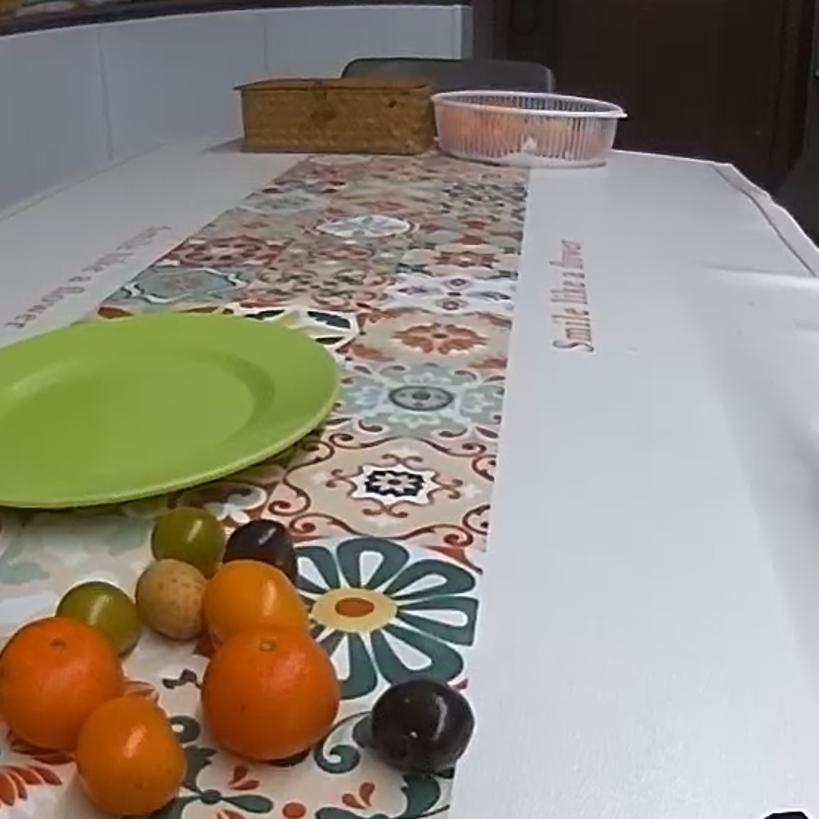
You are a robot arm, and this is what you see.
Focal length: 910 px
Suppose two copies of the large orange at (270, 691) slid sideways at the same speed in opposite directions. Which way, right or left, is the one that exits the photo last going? Right.
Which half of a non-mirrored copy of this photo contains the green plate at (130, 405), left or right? Left.
